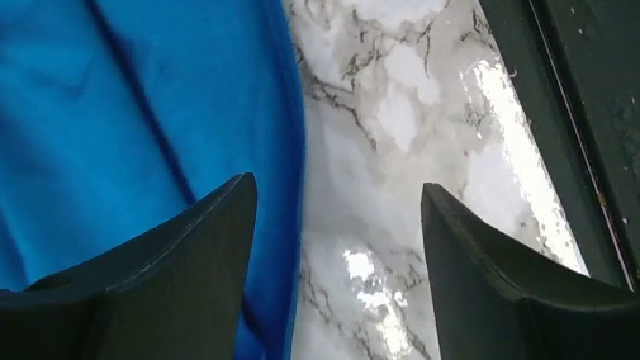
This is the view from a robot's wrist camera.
1. My fingers vs the blue cloth located at (131, 81): how far apart, left to right?
Options: 8.3cm left | 8.3cm right
8.3cm left
2. Say the depth of the blue cloth located at (131, 81).
Options: 19.6cm | 5.4cm | 10.2cm | 37.4cm
19.6cm
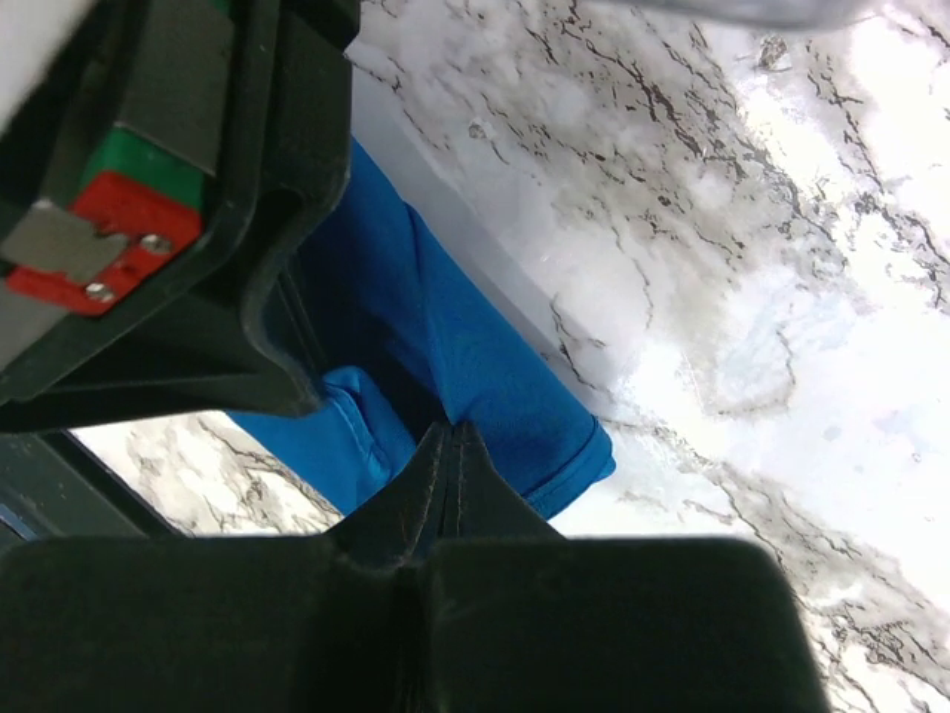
3. My fingers vs the blue cloth located at (397, 312): how far apart, left to right?
1.7cm left
4. Say the depth of the blue cloth located at (397, 312).
Options: 32.5cm | 16.3cm | 4.1cm | 8.2cm
16.3cm
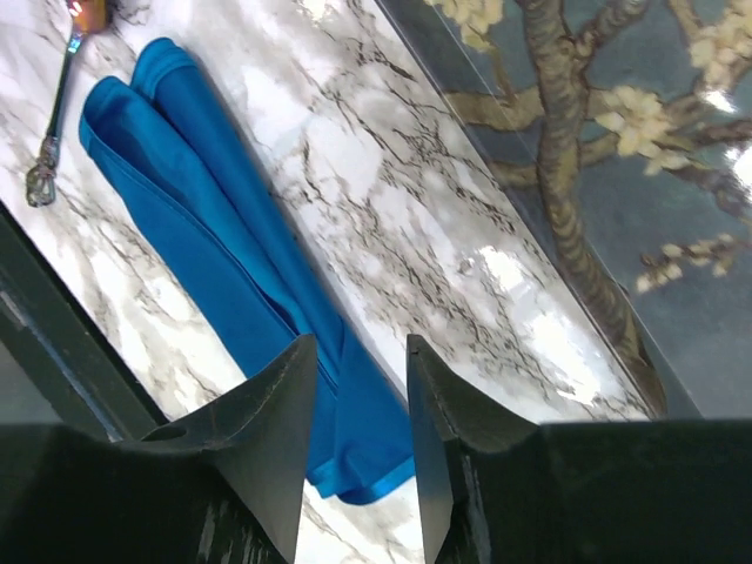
5. My fingers vs the iridescent spoon located at (40, 175): how far apart, left to right?
Options: 22.2cm left | 22.2cm right
22.2cm left
6. Say the depth of the iridescent spoon located at (40, 175).
Options: 52.2cm | 88.2cm | 30.9cm
30.9cm
